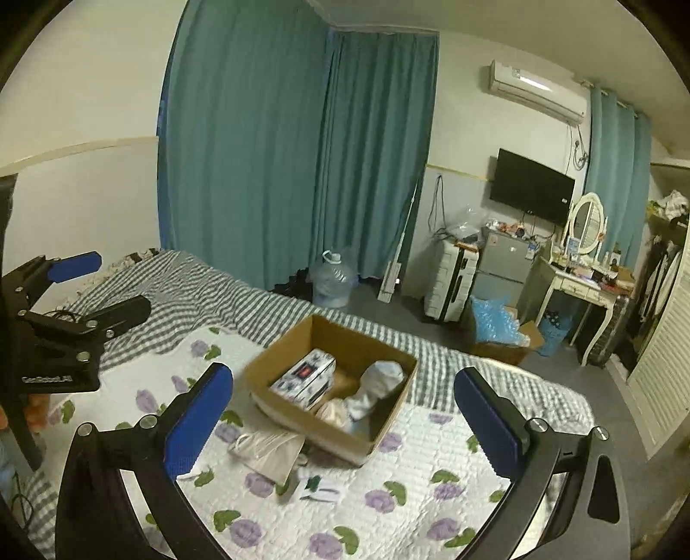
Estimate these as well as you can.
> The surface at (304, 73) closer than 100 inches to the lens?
Yes
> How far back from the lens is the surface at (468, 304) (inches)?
67 inches
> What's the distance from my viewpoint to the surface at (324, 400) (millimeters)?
454 millimeters
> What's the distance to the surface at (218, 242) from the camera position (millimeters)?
1349 millimeters
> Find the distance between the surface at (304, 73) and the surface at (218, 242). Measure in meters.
1.41 meters
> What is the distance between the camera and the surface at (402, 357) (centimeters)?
44 centimeters
